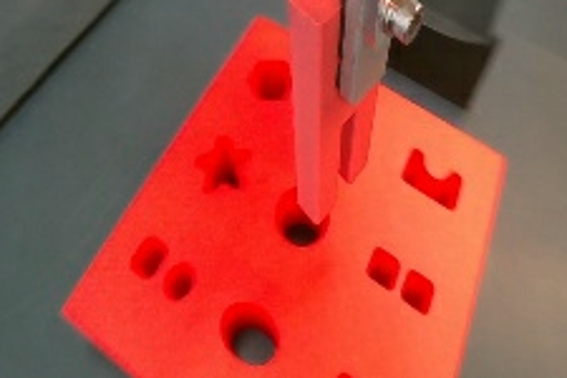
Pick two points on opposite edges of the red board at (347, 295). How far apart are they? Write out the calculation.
Actual span ≈ 22.5 cm
Opposite edges: (155, 173), (459, 367)
Span in pixels = √((459 − 155)² + (367 − 173)²) = 361 px
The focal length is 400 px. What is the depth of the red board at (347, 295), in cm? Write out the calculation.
Distance from the camera = focal length × actual span ÷ span in pixels = 400 × 22.5 ÷ 361 = 24.9 cm
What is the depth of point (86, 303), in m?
0.244
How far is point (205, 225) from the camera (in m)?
0.270
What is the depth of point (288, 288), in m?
0.255
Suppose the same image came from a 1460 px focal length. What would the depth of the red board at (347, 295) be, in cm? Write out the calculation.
Distance from the camera = focal length × actual span ÷ span in pixels = 1460 × 22.5 ÷ 361 = 91.0 cm
